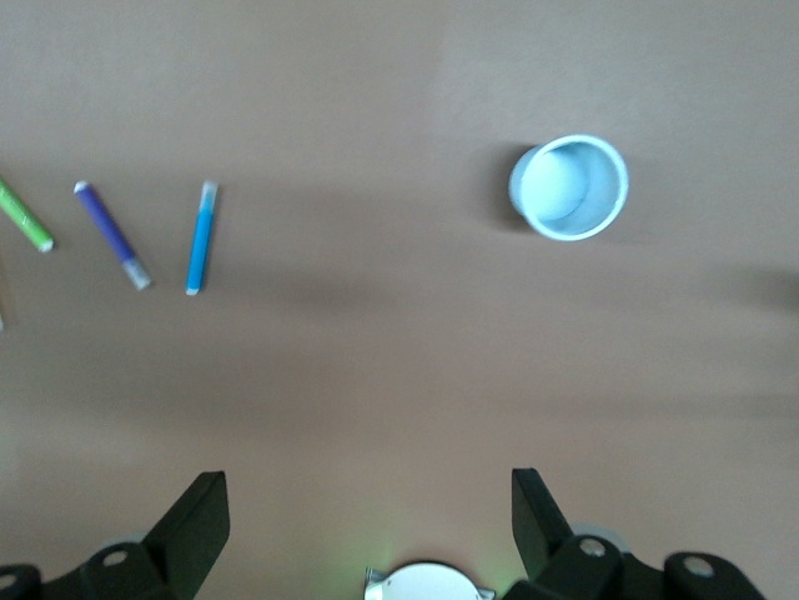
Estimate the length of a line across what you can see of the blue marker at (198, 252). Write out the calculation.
Physical span ≈ 13.5 cm
Edges: (191, 295), (211, 182)
Apparent span = √((211 - 191)² + (295 - 182)²) = 115 px
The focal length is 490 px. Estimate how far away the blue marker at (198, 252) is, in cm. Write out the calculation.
Depth = focal length × physical span / apparent span = 490 × 13.5 / 115 = 57.5 cm
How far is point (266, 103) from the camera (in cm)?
50.6
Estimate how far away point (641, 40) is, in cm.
46.0
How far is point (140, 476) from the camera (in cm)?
67.5
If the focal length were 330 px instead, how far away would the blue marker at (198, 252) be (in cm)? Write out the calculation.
Depth = focal length × physical span / apparent span = 330 × 13.5 / 115 = 38.7 cm
